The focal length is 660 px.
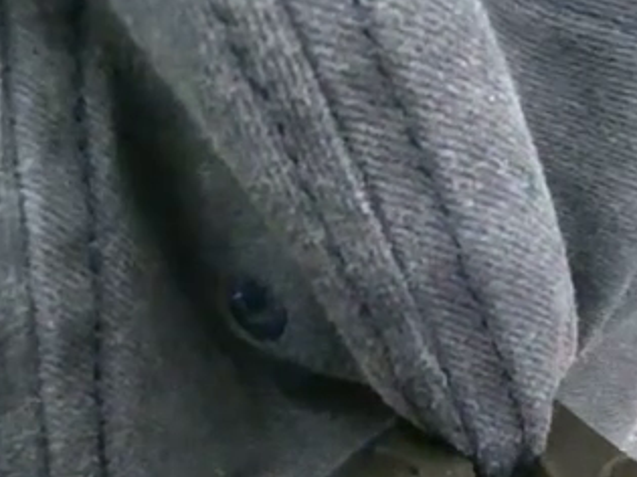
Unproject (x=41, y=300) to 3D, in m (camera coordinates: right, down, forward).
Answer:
(-0.035, 0.008, 0.092)

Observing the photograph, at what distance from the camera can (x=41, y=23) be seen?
9.2 cm

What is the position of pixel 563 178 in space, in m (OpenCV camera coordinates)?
(0.037, -0.009, 0.095)

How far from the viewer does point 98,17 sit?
9.1 cm

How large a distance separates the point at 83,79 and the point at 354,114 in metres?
0.039

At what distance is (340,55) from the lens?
0.245 ft

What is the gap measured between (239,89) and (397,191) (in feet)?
0.069

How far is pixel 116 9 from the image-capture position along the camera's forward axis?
0.287ft

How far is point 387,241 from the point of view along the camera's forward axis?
0.074 meters

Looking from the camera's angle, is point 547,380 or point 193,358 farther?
point 193,358

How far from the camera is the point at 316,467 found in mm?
96

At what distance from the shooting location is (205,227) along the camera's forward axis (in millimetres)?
95

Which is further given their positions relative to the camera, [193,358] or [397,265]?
[193,358]

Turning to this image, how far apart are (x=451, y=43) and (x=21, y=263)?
0.200 ft

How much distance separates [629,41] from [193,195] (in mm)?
66

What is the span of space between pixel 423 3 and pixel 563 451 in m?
0.054

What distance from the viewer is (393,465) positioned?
0.230 ft

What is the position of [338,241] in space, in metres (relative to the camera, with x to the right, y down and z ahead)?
(0.003, 0.000, 0.075)

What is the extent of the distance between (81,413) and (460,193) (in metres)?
0.060

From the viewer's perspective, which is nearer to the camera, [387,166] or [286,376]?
[387,166]

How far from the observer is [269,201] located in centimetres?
7.8
